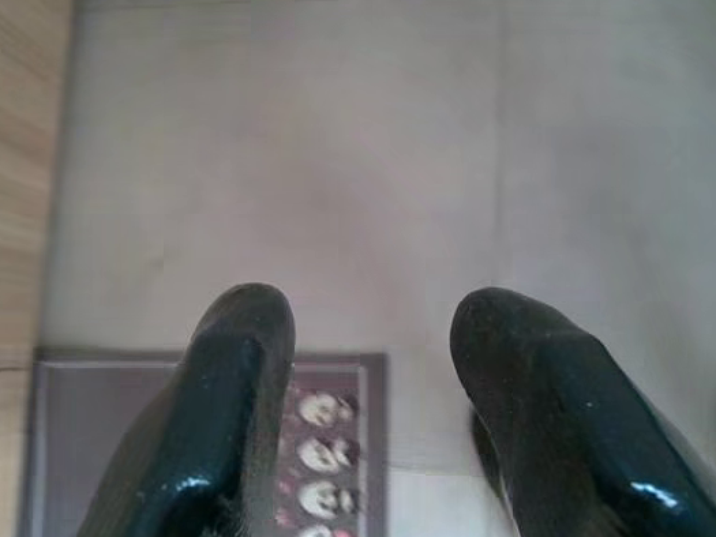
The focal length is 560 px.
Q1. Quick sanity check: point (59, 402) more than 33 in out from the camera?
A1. No.

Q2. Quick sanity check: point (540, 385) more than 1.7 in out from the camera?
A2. Yes.

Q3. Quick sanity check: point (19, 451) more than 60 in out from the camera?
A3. No.

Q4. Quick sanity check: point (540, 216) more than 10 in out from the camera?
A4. Yes.

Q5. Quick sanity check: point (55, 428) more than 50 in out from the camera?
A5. No.

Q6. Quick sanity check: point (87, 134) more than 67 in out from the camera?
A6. No.

